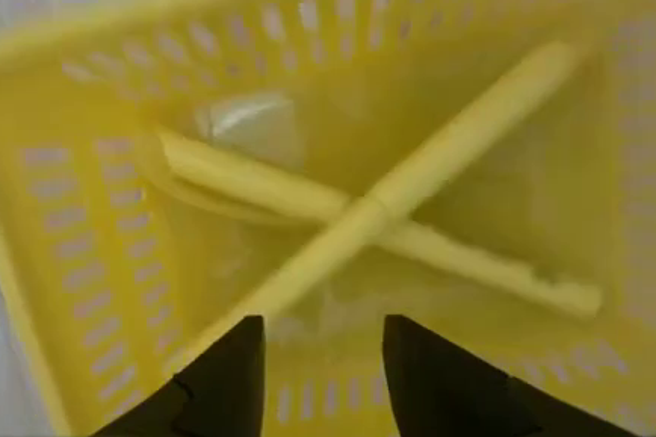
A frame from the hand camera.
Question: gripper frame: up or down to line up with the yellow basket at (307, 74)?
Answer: Up.

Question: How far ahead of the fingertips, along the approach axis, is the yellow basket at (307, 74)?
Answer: 50 mm forward.

